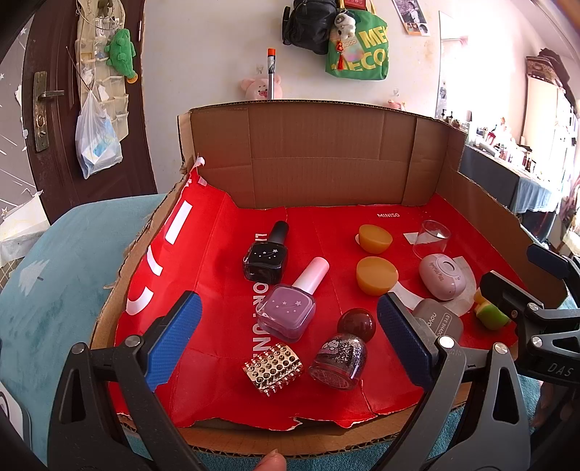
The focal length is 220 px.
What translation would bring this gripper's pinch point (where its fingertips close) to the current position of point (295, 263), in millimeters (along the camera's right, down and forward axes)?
(7, -5, 76)

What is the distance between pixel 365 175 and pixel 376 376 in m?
0.234

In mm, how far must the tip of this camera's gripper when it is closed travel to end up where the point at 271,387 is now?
59

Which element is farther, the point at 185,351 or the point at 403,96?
the point at 403,96

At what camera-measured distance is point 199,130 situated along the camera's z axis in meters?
0.224

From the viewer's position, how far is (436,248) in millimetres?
199

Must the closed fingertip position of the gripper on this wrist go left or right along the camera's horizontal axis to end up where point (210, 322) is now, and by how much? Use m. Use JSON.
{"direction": "left", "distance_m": 0.056}

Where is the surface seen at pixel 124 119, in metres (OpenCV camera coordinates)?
(-0.735, -0.502, 0.709)

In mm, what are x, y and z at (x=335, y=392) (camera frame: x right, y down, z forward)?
(29, 99, 109)

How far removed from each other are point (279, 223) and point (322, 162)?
3.75 inches

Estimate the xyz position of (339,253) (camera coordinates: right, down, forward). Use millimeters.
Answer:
(52, 22, 218)

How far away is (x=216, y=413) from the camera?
9.2cm

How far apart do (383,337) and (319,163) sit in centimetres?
20.3

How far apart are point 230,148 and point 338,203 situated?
157 mm

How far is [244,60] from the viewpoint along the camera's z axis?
0.845 metres

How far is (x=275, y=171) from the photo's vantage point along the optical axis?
26.2 cm

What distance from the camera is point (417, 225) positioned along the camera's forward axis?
265 mm

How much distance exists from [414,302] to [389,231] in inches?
4.31

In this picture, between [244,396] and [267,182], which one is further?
[267,182]

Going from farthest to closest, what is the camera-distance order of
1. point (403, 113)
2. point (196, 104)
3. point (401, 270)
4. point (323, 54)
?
point (196, 104) → point (323, 54) → point (403, 113) → point (401, 270)

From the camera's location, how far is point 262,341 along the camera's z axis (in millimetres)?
141

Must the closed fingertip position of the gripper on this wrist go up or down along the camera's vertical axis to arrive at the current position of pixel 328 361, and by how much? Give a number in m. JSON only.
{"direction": "down", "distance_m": 0.037}

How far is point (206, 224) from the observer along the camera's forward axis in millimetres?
213

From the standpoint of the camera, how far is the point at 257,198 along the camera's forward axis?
28.1cm

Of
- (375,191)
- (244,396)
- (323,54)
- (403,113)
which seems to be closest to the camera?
(244,396)

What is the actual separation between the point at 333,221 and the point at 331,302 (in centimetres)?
12.0
